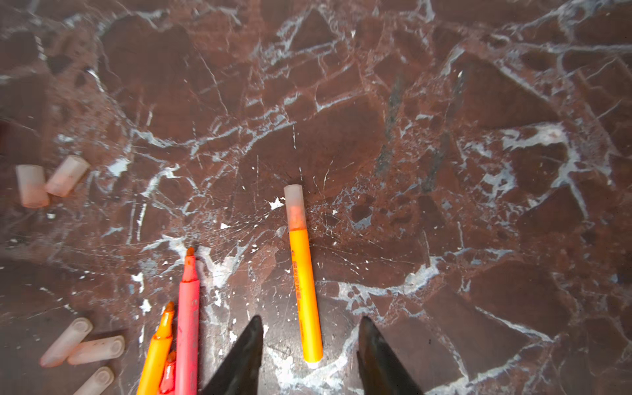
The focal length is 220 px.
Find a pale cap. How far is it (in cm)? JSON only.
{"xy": [294, 205], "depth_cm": 18.4}
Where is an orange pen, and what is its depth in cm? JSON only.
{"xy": [305, 294], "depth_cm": 17.4}
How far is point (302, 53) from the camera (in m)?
0.211
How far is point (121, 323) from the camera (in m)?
0.196
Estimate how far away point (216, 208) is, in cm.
20.1
